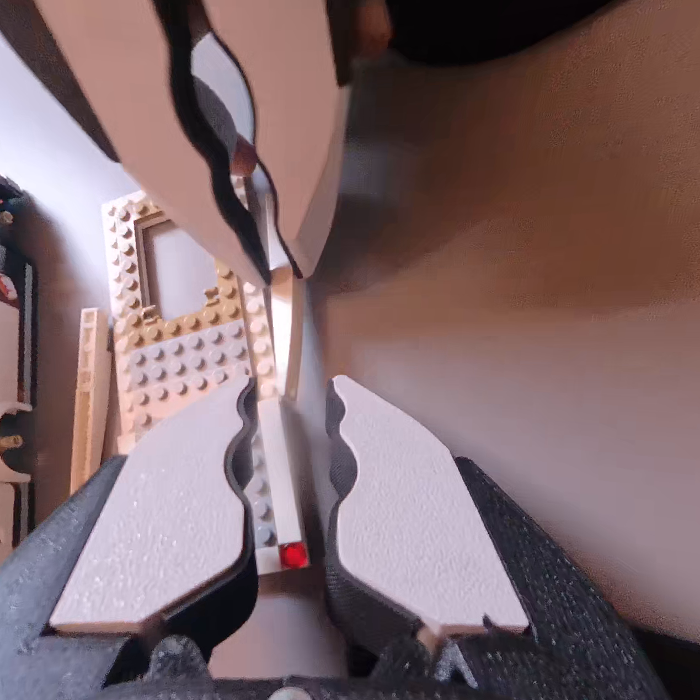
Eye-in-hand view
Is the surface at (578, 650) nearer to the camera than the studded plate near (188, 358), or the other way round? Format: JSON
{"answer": "surface at (578, 650)"}
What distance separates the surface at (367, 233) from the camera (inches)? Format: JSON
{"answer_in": 6.8}
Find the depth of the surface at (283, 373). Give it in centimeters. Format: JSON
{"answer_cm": 15.1}
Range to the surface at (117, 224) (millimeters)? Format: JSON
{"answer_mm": 186}
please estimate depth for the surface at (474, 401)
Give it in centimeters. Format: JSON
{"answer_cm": 14.7}
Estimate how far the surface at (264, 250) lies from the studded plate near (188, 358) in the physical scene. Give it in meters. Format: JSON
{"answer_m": 0.048}
